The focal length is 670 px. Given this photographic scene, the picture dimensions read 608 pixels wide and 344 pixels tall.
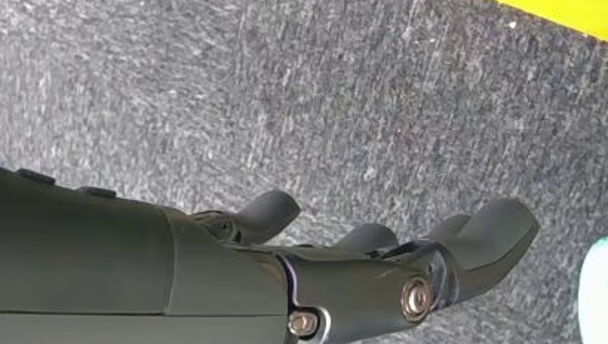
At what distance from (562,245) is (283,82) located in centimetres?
29.9

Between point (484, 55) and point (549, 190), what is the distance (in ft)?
0.415

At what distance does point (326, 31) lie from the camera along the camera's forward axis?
2.025ft

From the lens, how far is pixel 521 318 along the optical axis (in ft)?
1.917

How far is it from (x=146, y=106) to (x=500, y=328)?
1.431 ft

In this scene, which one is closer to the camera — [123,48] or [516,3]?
[516,3]

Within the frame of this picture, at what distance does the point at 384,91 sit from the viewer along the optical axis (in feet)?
1.971

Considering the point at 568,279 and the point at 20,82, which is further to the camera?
the point at 20,82

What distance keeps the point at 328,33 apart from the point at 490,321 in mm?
303

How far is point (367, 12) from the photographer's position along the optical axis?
59.3cm

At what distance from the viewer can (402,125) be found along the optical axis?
59.9 cm

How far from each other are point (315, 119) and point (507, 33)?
0.664ft

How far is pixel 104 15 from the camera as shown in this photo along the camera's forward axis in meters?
0.750

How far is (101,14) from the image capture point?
29.65 inches

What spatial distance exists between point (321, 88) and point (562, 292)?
0.285 metres

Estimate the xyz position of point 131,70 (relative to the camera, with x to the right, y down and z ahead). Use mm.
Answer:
(-190, -114, 747)

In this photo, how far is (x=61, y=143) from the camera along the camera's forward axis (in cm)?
82.7

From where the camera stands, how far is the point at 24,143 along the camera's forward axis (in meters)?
0.861

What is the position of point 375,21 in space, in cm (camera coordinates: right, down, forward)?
(6.6, -13.7, 59.0)

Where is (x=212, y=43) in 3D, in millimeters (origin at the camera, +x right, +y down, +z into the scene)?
(-92, -132, 683)

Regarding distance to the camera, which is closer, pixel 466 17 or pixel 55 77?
pixel 466 17
